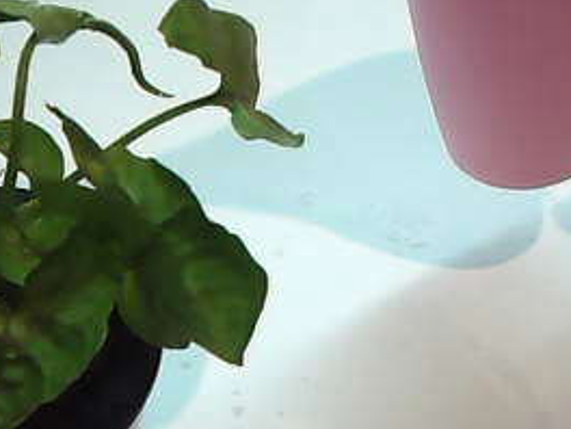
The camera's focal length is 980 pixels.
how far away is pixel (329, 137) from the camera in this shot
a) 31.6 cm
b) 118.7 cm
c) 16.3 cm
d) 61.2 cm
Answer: d)
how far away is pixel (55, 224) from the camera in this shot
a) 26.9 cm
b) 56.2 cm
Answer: a)
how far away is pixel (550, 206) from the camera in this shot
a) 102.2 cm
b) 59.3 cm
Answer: b)
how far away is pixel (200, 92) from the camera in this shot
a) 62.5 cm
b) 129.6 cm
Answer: a)
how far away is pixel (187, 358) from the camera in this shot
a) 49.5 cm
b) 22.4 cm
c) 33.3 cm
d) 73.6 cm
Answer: a)
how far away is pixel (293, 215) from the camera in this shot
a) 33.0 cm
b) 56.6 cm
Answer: b)
